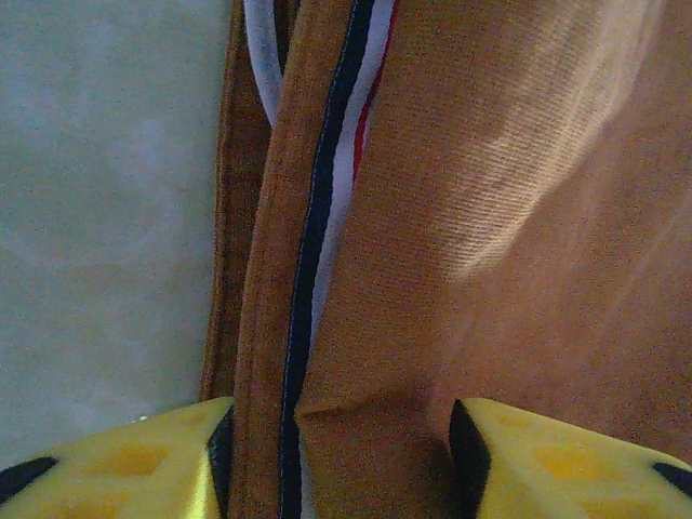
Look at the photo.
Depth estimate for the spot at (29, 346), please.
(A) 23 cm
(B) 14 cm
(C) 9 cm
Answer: C
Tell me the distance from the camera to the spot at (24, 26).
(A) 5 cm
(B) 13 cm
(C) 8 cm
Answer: C
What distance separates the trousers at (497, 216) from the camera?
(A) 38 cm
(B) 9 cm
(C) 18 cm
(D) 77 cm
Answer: B
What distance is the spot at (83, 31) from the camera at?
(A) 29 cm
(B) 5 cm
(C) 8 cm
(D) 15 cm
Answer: C
